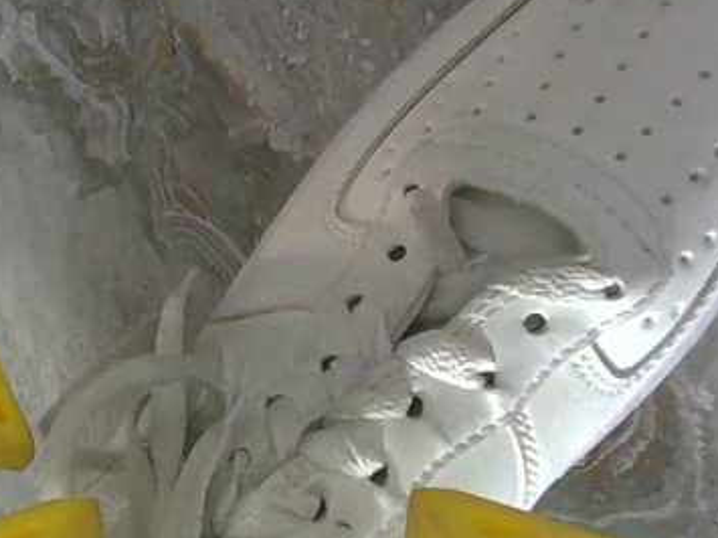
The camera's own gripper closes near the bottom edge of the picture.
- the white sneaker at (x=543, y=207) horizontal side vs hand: right
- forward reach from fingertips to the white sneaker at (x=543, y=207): 6.1 centimeters
